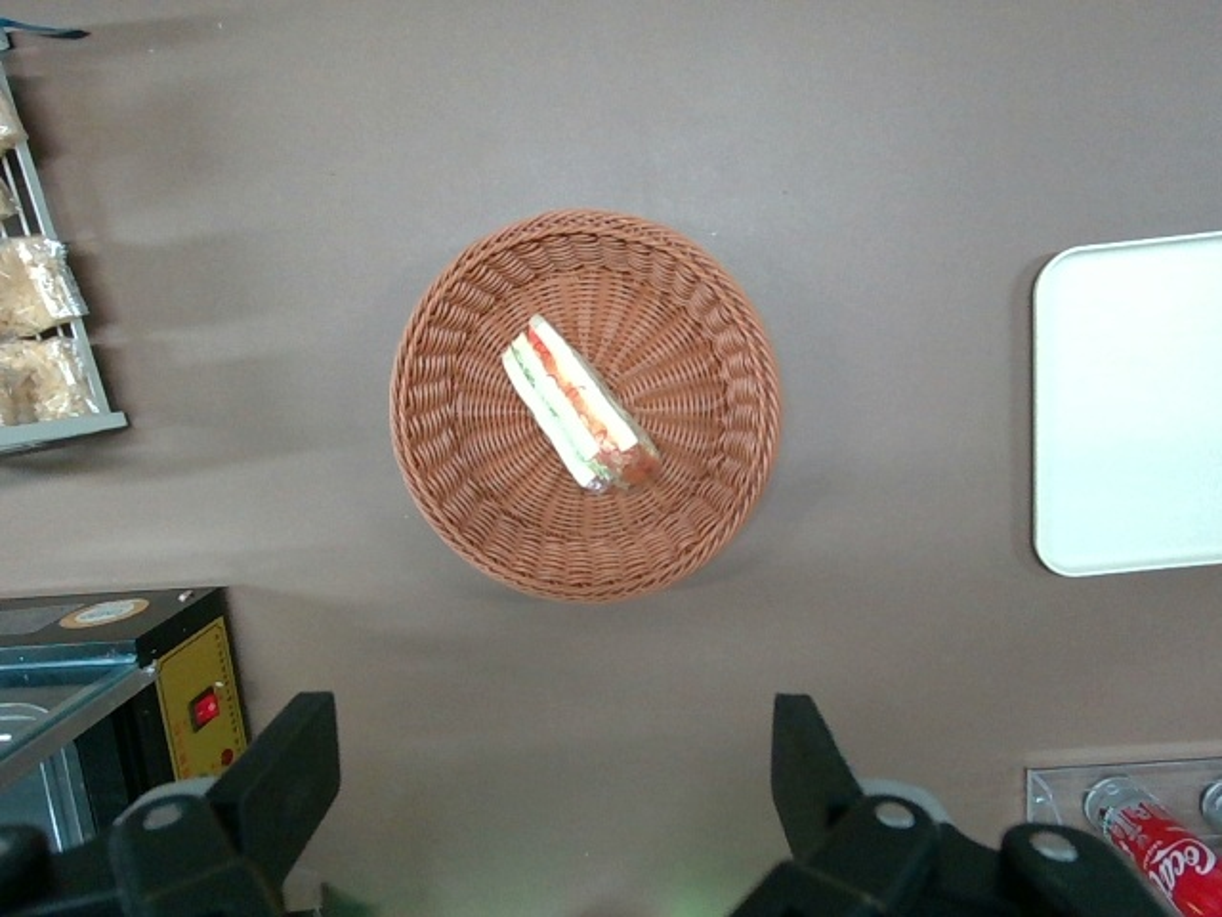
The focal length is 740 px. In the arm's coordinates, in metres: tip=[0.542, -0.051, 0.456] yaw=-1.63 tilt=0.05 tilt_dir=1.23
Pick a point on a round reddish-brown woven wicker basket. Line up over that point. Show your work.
Round reddish-brown woven wicker basket: pixel (663, 323)
Spot straight below the gripper: (619, 468)
Offset right in the image ≈ 0.032 m
Offset up in the image ≈ 0.100 m
Image right, in the arm's axes = (cos(yaw), sin(yaw)) = (cos(-1.63), sin(-1.63)) = (-0.059, -0.998)
Image up, in the arm's axes = (-sin(yaw), cos(yaw)) = (0.998, -0.059)
Move = offset right * image right + offset up * image up = 0.032 * (-0.059, -0.998) + 0.100 * (0.998, -0.059) = (0.098, -0.038) m
Target = tip + move = (0.542, -0.051) + (0.098, -0.038) = (0.640, -0.089) m
Distance to move = sqrt(0.098^2 + (-0.038)^2) = 0.105 m
Lined up before the move (within 0.02 m)? 0.105 >= 0.02, so no
